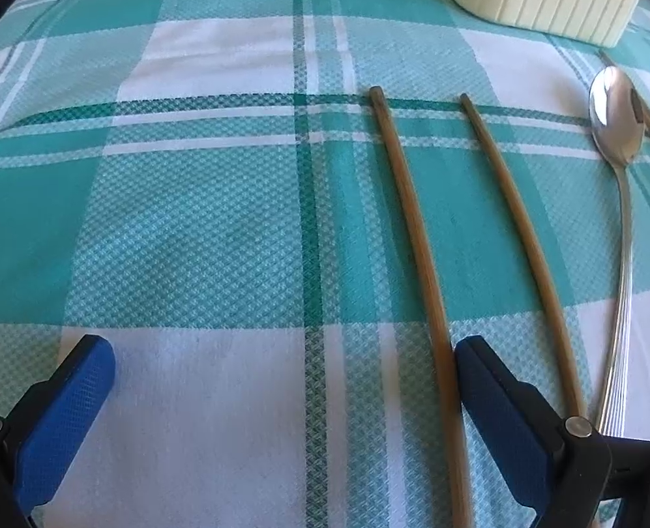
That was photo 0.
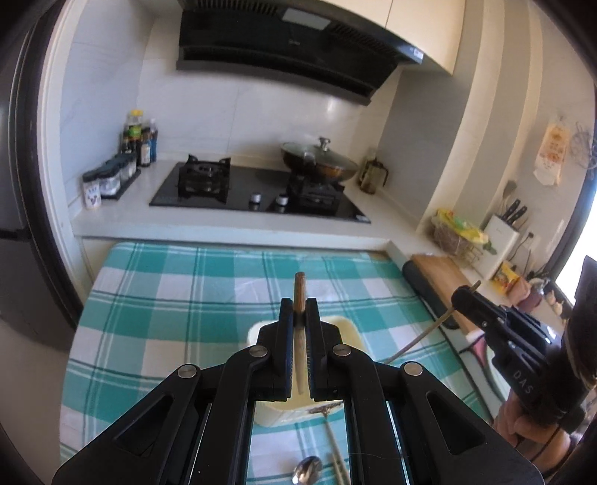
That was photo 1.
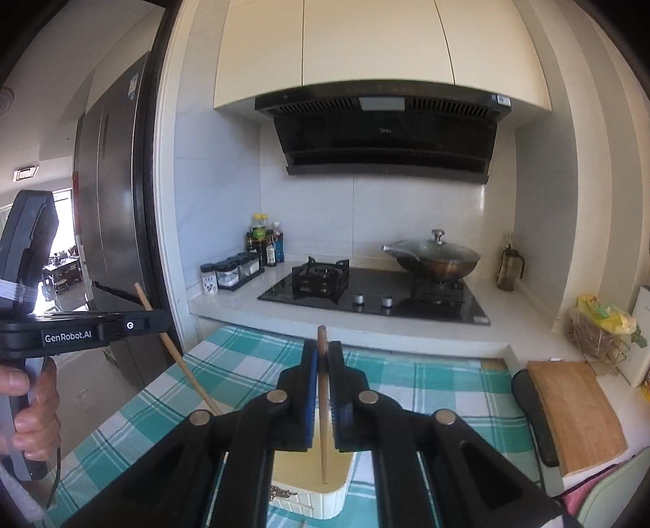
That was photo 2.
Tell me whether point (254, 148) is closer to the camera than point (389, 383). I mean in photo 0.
no
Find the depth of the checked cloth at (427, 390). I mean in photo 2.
19.1 inches
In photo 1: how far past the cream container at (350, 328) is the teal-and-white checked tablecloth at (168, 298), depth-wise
3.7 inches
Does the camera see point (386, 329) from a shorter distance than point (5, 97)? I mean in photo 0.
yes
